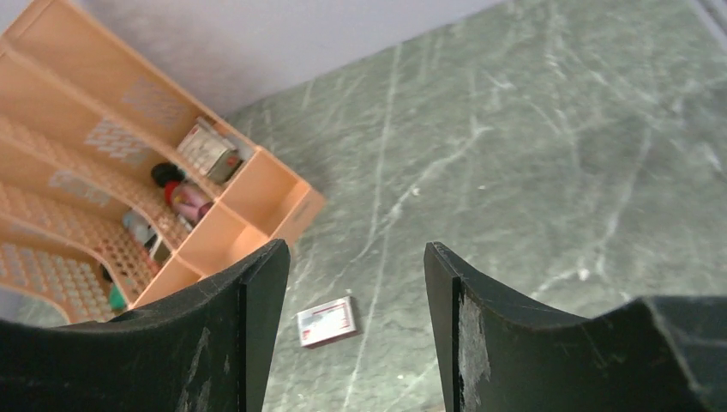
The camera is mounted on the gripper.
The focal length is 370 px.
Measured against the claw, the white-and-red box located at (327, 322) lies left.
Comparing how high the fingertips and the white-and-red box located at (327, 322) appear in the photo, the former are higher.
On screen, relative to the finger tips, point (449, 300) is lower.
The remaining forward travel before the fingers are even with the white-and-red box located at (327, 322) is 8.5 cm.
